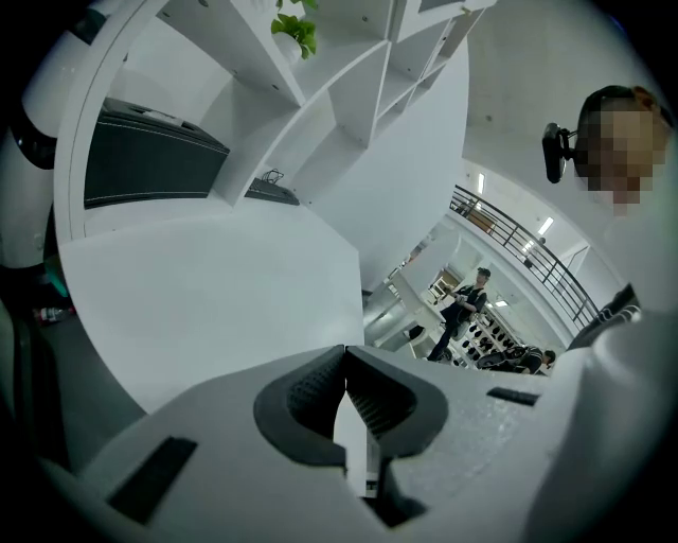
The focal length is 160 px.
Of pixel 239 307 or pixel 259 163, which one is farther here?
pixel 259 163

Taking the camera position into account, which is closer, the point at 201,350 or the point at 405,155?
the point at 201,350

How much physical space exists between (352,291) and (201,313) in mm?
330

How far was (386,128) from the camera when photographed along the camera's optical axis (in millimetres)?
696

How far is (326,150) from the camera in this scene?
0.75 meters

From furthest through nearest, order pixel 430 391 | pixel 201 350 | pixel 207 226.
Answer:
pixel 207 226 → pixel 201 350 → pixel 430 391

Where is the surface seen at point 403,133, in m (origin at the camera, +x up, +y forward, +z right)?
(0.849, 0.777, 0.386)

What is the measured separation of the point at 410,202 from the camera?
4.574 ft

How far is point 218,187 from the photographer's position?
24.3 centimetres

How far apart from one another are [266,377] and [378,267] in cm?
212.5

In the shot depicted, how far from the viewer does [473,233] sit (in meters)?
3.08

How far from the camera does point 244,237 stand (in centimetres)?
25.1

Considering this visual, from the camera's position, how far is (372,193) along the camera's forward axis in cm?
104.8

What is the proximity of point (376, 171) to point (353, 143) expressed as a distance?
251 mm

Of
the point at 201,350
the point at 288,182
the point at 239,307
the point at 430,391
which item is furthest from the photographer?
the point at 288,182

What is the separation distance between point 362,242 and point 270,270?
49.65 inches

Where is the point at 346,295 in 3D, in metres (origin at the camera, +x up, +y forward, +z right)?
(-0.060, 0.367, 0.014)

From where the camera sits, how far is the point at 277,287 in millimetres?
224

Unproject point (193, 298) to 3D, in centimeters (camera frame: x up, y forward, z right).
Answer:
(-2.8, 12.2, -14.4)

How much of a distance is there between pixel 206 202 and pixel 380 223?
4.389 feet

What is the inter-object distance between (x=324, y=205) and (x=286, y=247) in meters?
0.66

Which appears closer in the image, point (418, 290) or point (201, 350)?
point (201, 350)

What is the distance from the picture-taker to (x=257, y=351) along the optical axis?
0.14m
